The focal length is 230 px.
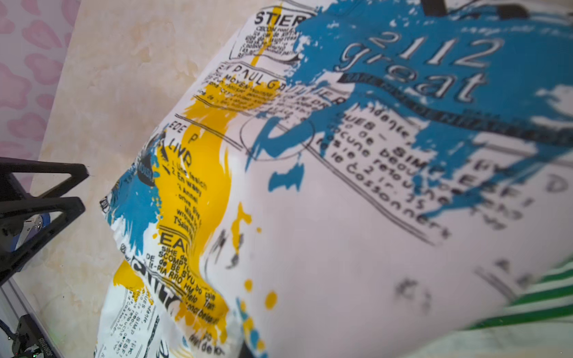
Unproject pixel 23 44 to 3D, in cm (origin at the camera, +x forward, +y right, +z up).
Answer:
(43.7, -55.7, 26.7)

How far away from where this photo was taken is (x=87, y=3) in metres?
0.425

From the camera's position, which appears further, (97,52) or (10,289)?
(10,289)

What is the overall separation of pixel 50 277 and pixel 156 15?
476 mm

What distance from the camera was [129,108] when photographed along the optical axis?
347 mm

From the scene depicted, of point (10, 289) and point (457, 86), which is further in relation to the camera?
point (10, 289)

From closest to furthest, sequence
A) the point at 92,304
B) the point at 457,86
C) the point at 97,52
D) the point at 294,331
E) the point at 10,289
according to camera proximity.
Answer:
the point at 294,331, the point at 457,86, the point at 92,304, the point at 97,52, the point at 10,289

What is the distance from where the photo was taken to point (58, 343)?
1.227 feet

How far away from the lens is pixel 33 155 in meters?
0.510

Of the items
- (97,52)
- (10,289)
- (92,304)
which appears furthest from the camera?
(10,289)

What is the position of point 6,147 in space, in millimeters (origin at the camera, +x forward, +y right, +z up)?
(466, -625, 67)

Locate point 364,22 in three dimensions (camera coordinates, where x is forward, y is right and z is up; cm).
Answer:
(15.2, 5.1, 9.7)

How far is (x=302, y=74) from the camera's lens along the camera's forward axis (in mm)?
152

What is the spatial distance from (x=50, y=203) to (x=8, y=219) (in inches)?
0.98

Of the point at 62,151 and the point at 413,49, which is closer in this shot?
the point at 413,49

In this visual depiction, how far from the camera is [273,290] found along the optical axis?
0.292ft

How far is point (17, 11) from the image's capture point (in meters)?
0.416

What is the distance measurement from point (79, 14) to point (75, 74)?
0.126 metres

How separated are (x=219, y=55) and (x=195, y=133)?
0.298 ft

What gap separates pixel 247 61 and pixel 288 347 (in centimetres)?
17.4

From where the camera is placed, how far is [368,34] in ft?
0.481

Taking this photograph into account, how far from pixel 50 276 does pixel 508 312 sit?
0.637 meters

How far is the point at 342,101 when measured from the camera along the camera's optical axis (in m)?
0.125
